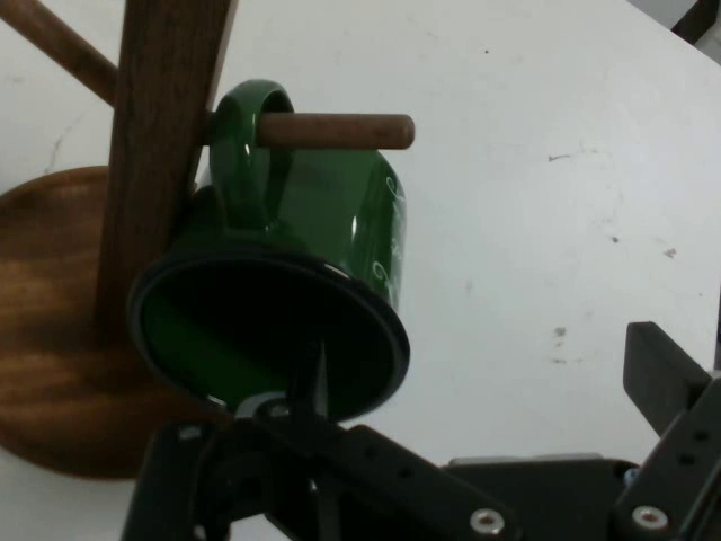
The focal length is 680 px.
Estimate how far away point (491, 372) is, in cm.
36.9
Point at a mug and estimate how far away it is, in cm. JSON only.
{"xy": [284, 256], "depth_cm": 19.0}
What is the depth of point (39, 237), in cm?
28.8
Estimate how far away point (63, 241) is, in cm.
29.0
